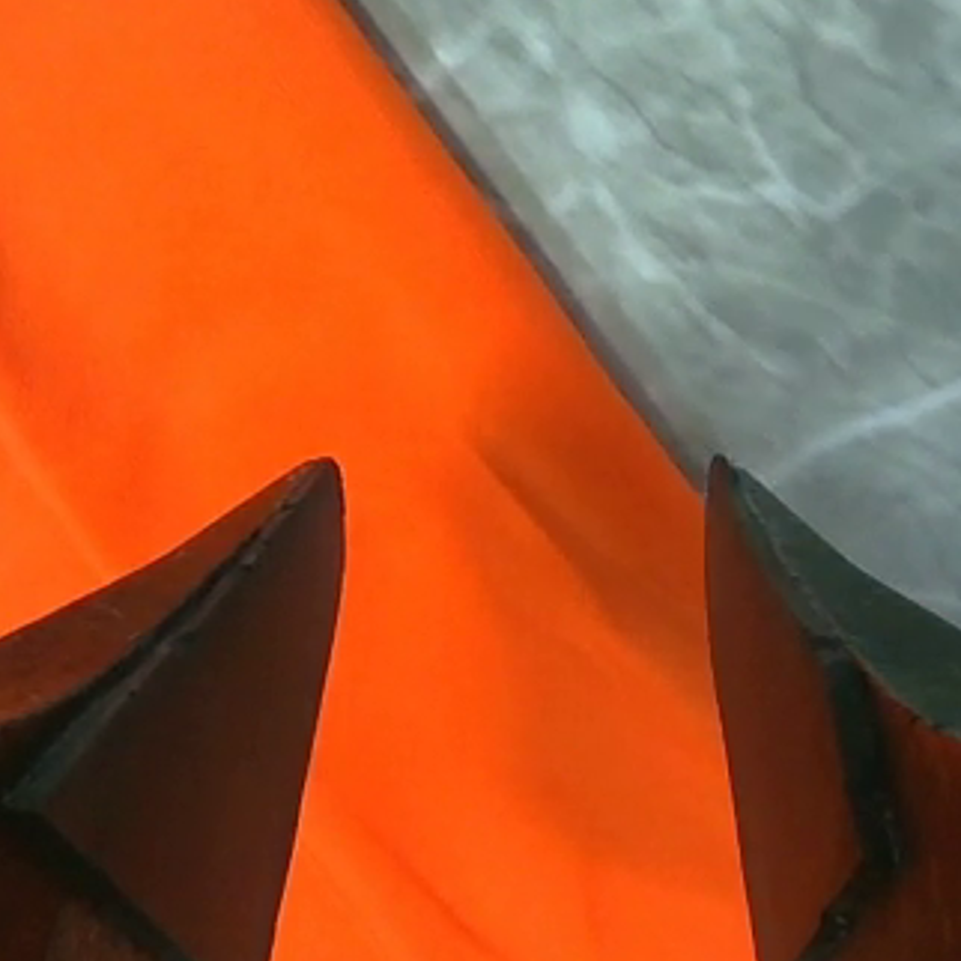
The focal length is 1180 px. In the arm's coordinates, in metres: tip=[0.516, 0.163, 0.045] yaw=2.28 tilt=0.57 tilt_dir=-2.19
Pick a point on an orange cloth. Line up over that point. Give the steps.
Orange cloth: at (22, 222)
Going straight down, the gripper lands at: (551, 414)
Gap right in the picture ≈ -0.078 m
Gap up in the picture ≈ 0.027 m
Picture right, in the arm's axes = (cos(yaw), sin(yaw)) = (cos(2.28), sin(2.28)) = (-0.651, 0.759)
Picture up, in the arm's axes = (-sin(yaw), cos(yaw)) = (-0.759, -0.651)
Move = gap right × picture right + gap up × picture up = -0.078 × (-0.651, 0.759) + 0.027 × (-0.759, -0.651) = (0.030, -0.077) m
New position = tip + move = (0.516, 0.163) + (0.030, -0.077) = (0.546, 0.086) m
Distance to move = √(0.030² + (-0.077)²) = 0.083 m
Lined up before moving (within 0.02 m)? 0.083 ≥ 0.02, so no
